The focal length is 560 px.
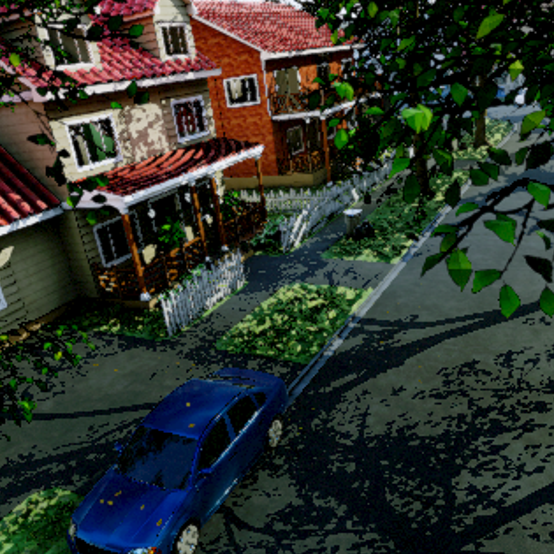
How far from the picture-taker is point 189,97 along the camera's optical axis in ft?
69.5

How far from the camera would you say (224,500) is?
851 centimetres

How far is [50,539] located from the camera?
27.4 feet

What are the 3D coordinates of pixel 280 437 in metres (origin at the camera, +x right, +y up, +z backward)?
(0.06, -2.95, -10.07)

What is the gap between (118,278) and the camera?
663 inches

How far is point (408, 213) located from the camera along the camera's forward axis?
23.8 m

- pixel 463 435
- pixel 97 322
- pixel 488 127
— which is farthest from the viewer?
pixel 488 127

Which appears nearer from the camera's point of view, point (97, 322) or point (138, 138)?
point (97, 322)

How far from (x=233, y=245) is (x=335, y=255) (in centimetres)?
384

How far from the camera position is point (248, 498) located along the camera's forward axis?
8804mm

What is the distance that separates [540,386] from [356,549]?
537 centimetres

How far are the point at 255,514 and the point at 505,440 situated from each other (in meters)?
4.38

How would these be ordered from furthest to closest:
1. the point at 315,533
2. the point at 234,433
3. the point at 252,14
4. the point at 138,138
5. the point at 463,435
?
the point at 252,14
the point at 138,138
the point at 463,435
the point at 234,433
the point at 315,533

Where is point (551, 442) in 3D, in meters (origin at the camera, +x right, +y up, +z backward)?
(4.52, -2.75, -9.18)

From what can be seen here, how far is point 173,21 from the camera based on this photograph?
20314mm

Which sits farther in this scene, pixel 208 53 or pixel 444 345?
pixel 208 53

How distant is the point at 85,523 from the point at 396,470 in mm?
4883

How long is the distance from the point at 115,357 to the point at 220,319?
312cm

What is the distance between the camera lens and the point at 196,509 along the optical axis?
7826 millimetres

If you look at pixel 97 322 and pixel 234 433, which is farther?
pixel 97 322

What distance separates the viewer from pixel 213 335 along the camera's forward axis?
14.8 metres

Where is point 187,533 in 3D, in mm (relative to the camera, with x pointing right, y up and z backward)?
(-1278, -3661, -7644)

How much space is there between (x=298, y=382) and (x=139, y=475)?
473 centimetres
